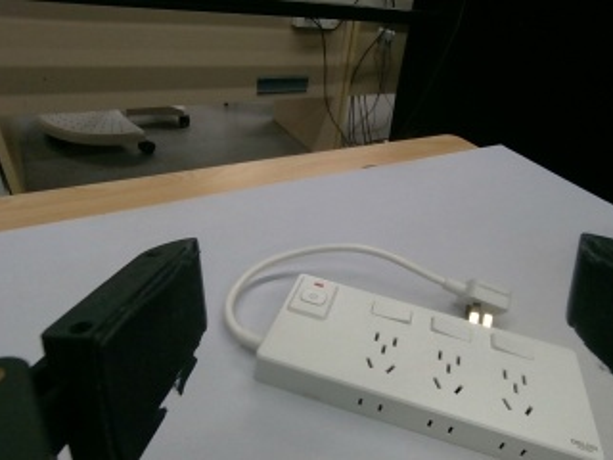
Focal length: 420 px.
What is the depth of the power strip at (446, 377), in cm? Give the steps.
Actual size ≈ 21.1 cm
Opposite edges: (272, 327), (592, 420)
Size in the image = √((592 − 272)² + (420 − 327)²) = 333 px
Depth = focal length × actual size ÷ size in the image = 420 × 21.1 ÷ 333 = 26.6 cm
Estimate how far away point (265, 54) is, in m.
1.445
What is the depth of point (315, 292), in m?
0.307
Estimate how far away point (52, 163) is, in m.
1.563
